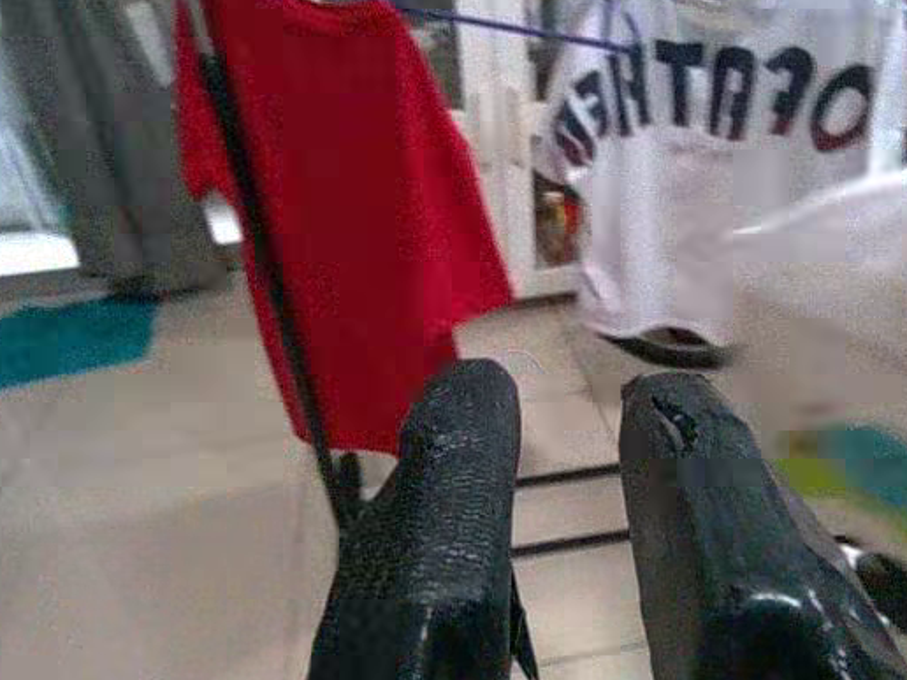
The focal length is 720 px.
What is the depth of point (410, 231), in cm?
64.9
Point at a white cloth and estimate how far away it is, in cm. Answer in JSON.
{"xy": [760, 95], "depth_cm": 75.3}
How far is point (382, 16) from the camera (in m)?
0.564
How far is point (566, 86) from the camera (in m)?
0.822
